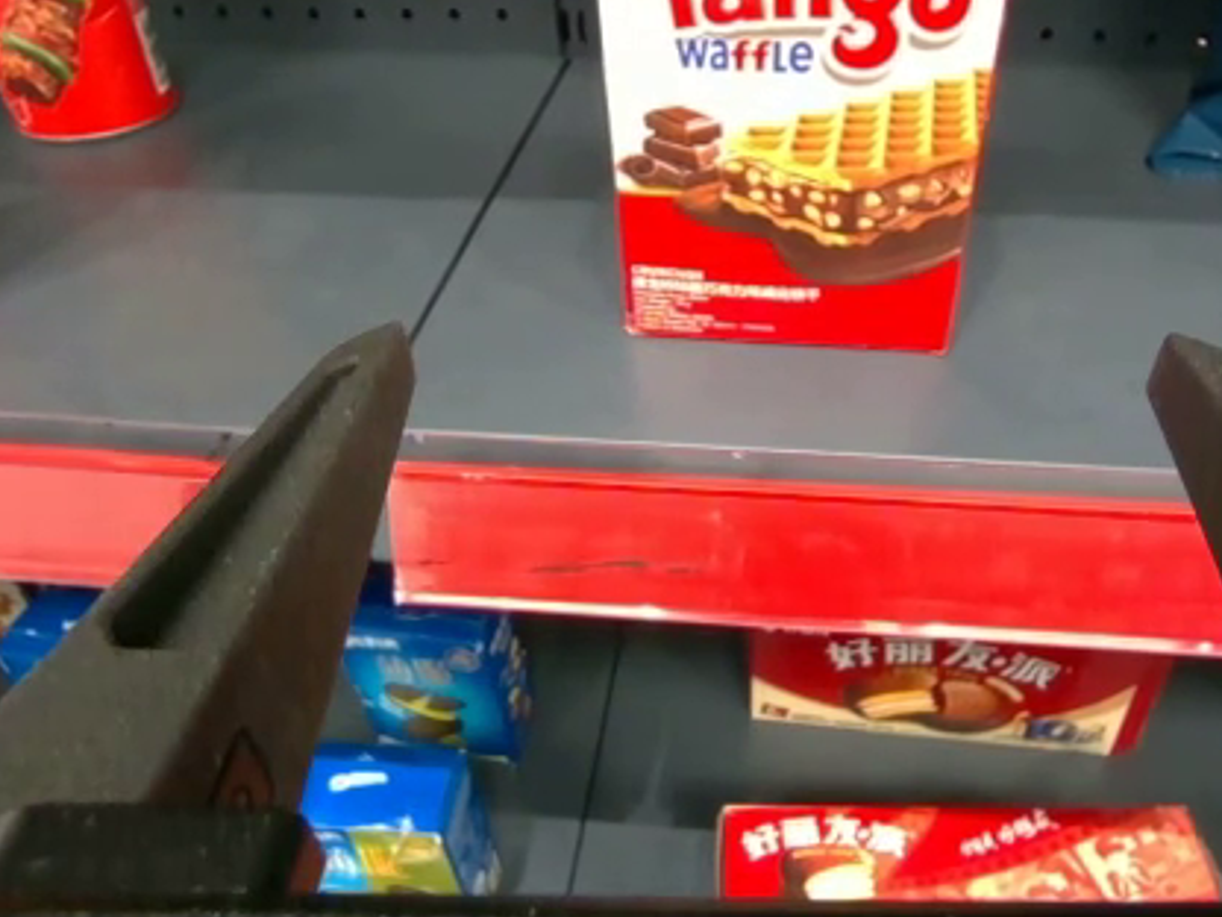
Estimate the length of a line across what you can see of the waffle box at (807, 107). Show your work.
Physical size ≈ 10.9 cm
Endpoints: (606, 107), (991, 107)
Size in the image = 991 - 606 = 385 px
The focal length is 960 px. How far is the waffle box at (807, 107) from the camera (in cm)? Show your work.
Distance = focal length * physical size / size in the image = 960 * 10.9 / 385 = 27.2 cm
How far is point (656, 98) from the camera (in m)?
0.267
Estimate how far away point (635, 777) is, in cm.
63.5
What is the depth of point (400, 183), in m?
0.392
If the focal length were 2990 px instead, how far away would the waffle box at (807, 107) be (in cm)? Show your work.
Distance = focal length * physical size / size in the image = 2990 * 10.9 / 385 = 84.7 cm
